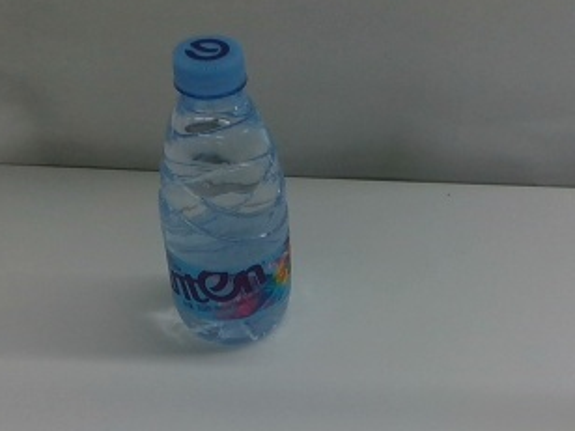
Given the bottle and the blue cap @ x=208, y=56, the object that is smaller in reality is the blue cap.
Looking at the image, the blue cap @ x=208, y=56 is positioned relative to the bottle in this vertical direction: up.
